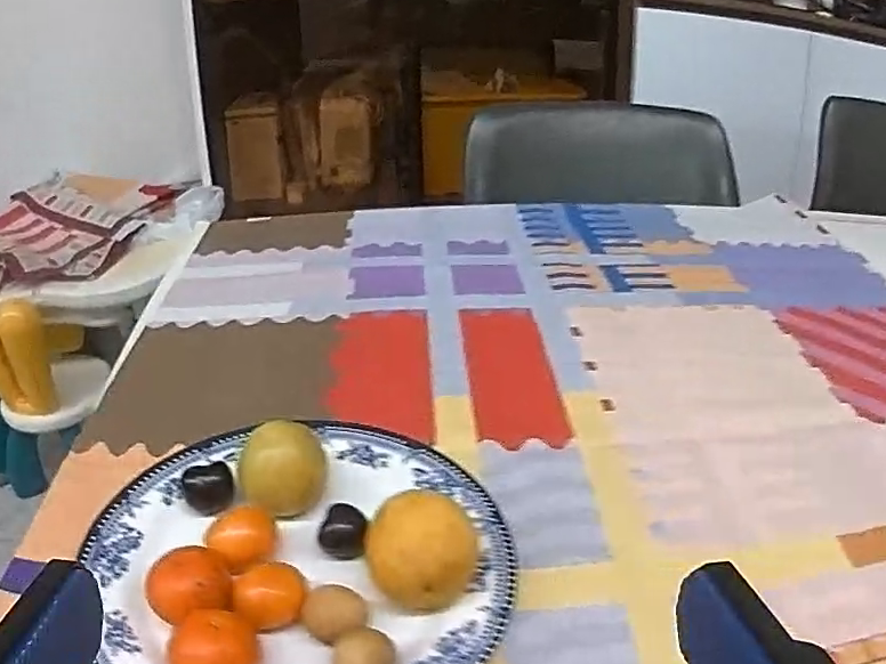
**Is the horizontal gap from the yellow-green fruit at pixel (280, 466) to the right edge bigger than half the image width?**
Yes.

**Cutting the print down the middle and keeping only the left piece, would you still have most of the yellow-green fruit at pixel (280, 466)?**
Yes.

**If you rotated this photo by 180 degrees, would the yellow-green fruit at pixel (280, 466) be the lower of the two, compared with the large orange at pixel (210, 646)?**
Yes.

